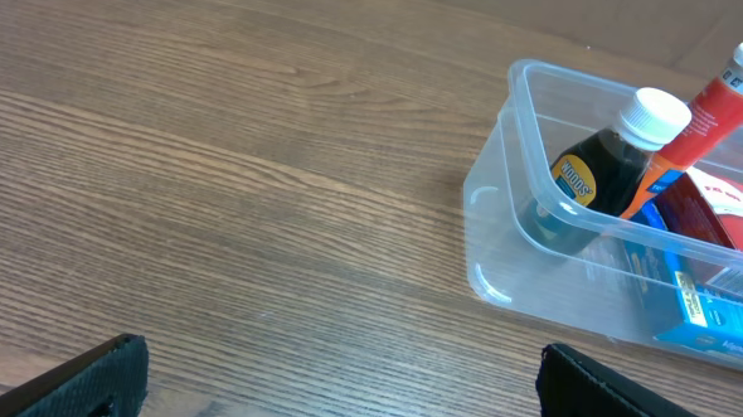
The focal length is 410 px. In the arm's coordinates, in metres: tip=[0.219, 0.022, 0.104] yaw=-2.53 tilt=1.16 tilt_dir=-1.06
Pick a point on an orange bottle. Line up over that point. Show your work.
Orange bottle: pixel (715, 106)
Spot straight below the gripper: below the picture
Error right in the picture ≈ 0.214 m
Error up in the picture ≈ 0.158 m
Picture right, in the arm's axes = (cos(yaw), sin(yaw)) = (cos(-2.53), sin(-2.53)) = (-0.819, -0.574)
Picture up, in the arm's axes = (-sin(yaw), cos(yaw)) = (0.574, -0.819)
Move = error right × picture right + error up × picture up = 0.214 × (-0.819, -0.574) + 0.158 × (0.574, -0.819) = (-0.085, -0.252) m
Target = tip + move = (0.219, 0.022) + (-0.085, -0.252) = (0.134, -0.230) m
Distance to move = √((-0.085)² + (-0.252)²) = 0.266 m
Already lined up (within 0.02 m)? 0.266 ≥ 0.02, so no
